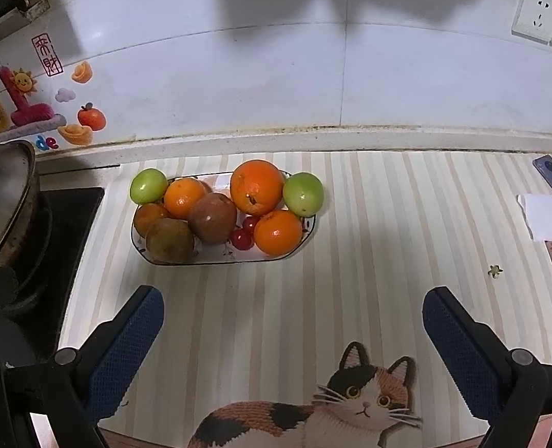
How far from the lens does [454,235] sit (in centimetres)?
43.0

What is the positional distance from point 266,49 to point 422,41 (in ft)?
0.741

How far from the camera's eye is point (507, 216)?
43.4cm

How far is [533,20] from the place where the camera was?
28.3 centimetres

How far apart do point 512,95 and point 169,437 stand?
0.749 m

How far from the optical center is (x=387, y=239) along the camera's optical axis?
0.439 meters

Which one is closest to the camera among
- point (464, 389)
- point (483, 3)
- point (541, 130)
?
point (464, 389)

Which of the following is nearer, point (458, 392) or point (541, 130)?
point (458, 392)

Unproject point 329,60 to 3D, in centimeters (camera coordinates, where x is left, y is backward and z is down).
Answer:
(-7.5, -40.8, -23.4)

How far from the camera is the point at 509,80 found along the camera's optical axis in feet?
1.287

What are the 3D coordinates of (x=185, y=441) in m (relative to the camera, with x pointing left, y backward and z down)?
(0.114, -0.312, 0.268)

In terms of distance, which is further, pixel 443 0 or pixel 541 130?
pixel 541 130

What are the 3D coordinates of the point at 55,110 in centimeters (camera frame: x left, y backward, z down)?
(42.4, -46.7, -20.4)

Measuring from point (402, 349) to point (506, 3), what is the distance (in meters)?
0.505

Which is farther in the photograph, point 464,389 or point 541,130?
point 541,130

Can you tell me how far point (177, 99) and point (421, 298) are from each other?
473mm

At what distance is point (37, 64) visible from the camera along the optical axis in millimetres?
378

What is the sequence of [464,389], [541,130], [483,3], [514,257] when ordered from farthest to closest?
1. [541,130]
2. [514,257]
3. [483,3]
4. [464,389]

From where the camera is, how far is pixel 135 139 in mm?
542

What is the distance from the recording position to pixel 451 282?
1.286 ft

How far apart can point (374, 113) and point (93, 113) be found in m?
0.499

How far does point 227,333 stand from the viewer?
1.274 ft

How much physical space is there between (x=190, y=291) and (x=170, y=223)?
0.326 ft
